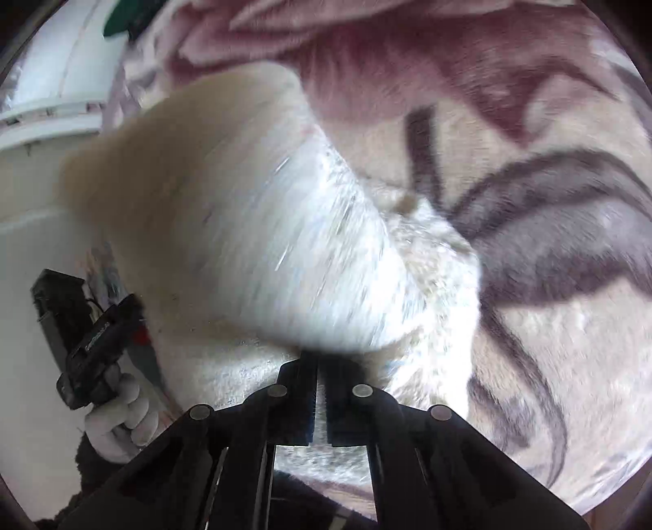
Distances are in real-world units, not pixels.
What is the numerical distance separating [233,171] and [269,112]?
26 mm

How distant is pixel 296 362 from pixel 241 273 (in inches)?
1.53

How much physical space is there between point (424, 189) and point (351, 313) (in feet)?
0.375

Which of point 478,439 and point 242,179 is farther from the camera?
point 242,179

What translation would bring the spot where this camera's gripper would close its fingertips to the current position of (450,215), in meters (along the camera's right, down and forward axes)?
(0.085, -0.080, 0.023)

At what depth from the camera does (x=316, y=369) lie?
9.0 centimetres

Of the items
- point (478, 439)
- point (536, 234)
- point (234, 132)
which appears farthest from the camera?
point (536, 234)

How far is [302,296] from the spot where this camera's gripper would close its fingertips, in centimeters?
5.2

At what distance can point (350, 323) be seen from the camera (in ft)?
0.300

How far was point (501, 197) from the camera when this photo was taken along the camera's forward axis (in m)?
0.136

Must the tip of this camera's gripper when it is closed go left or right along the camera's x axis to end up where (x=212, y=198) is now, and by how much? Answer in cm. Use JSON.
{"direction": "left", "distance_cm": 4.0}

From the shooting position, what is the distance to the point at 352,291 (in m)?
0.088

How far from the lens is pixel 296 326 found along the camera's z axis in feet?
0.306

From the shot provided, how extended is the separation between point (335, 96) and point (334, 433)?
216 mm

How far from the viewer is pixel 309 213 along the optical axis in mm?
82

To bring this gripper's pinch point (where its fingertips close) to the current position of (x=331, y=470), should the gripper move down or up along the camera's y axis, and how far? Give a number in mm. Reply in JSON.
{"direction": "down", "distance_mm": 52}

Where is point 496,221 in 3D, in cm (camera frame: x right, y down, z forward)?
(11.9, -4.0, 14.1)

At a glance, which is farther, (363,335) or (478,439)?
(363,335)

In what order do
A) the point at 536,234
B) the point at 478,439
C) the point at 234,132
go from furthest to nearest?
the point at 536,234 → the point at 234,132 → the point at 478,439

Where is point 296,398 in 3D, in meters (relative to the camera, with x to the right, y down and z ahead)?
(-0.009, 0.037, 0.073)

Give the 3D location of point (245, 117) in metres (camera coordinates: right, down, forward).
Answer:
(-0.028, -0.057, 0.072)

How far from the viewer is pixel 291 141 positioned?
7.7cm

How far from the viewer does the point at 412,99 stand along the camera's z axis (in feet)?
0.470

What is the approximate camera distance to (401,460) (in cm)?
4.6

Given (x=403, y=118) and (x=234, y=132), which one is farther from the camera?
(x=403, y=118)

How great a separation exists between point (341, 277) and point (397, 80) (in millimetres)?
170
